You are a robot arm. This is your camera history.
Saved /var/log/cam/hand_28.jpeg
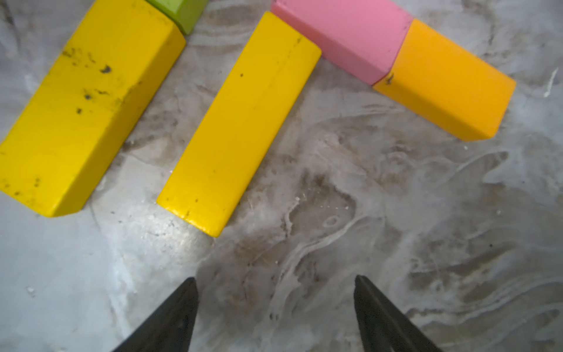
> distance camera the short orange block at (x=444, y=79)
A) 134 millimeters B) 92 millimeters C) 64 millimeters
B
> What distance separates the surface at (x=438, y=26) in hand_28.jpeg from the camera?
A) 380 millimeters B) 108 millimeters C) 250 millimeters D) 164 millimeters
B
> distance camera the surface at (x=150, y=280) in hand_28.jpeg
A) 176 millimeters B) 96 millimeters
B
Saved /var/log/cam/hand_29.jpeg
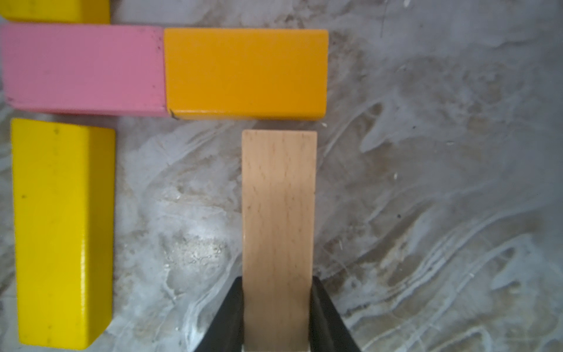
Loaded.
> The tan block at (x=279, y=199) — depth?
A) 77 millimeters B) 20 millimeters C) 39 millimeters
A
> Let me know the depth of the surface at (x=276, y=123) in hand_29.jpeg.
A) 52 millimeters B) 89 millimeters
B
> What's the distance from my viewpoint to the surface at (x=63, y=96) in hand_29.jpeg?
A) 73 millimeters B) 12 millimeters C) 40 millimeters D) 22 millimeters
A
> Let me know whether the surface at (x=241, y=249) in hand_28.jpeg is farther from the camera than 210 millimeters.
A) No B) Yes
A
